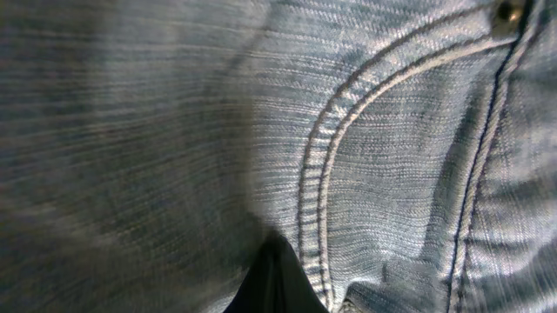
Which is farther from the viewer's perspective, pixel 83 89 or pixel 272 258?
pixel 272 258

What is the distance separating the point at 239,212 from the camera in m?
0.086

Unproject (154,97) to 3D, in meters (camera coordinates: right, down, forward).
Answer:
(-0.029, -0.014, 0.066)

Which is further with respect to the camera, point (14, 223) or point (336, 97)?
point (336, 97)

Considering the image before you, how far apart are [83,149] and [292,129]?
5.2 cm

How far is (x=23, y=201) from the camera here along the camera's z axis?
60 millimetres

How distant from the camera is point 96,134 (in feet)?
0.206

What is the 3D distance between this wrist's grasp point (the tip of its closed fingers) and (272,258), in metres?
0.017

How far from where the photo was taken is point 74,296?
0.069m

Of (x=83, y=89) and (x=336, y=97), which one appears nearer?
(x=83, y=89)

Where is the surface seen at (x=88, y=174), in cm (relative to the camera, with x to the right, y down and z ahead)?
(-4.4, 0.4, 6.4)

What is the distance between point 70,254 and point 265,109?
60mm

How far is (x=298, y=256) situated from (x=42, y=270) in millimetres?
70

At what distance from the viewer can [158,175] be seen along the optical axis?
72 millimetres

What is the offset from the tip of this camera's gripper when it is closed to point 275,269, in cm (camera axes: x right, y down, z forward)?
(0.0, -0.4, -2.2)

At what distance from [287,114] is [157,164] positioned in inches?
1.48

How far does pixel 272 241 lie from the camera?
92 mm

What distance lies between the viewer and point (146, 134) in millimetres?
68

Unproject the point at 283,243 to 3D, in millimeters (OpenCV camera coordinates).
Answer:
(1, 27, 90)

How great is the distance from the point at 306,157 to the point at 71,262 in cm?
6.7

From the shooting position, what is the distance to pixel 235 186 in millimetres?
83

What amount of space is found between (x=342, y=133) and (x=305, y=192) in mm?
22

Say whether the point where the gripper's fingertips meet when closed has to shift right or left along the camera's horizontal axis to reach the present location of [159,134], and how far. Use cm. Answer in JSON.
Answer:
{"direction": "left", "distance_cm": 2.8}

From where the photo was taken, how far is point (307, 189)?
0.091 metres
